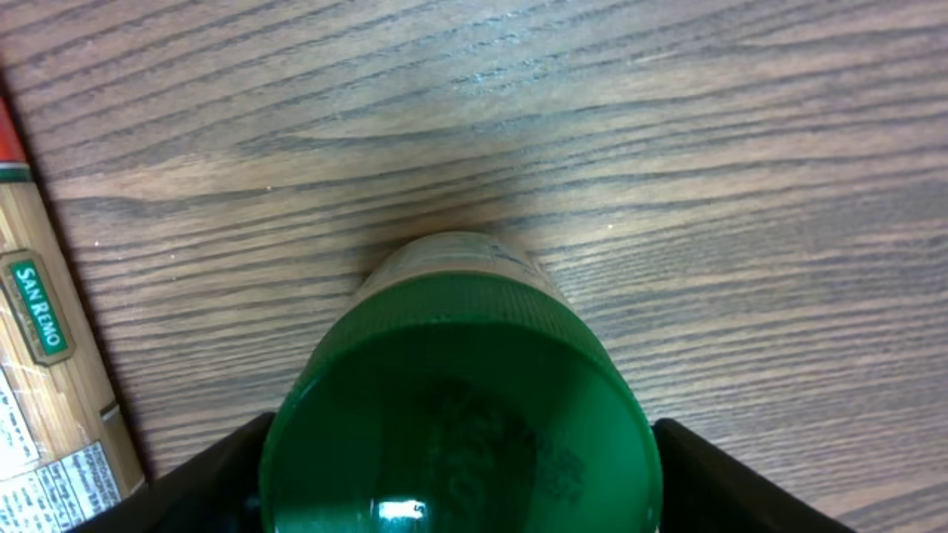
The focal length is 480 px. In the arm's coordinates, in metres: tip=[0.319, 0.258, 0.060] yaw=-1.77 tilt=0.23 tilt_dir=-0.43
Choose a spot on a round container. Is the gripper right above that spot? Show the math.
Round container: at (462, 424)
Where the gripper would land: (468, 441)
Offset right in the picture ≈ -0.002 m
Offset up in the picture ≈ 0.016 m
Picture right, in the arm's axes = (cos(yaw), sin(yaw)) = (cos(-1.77), sin(-1.77)) = (-0.198, -0.980)
Picture up, in the arm's axes = (-sin(yaw), cos(yaw)) = (0.980, -0.198)
Move = offset right × picture right + offset up × picture up = -0.002 × (-0.198, -0.980) + 0.016 × (0.980, -0.198) = (0.016, -0.001) m
Target = tip + move = (0.319, 0.258) + (0.016, -0.001) = (0.335, 0.257) m
Length of the move = √(0.016² + (-0.001)²) = 0.016 m
Lined up (within 0.02 m)? 0.016 < 0.02, so yes
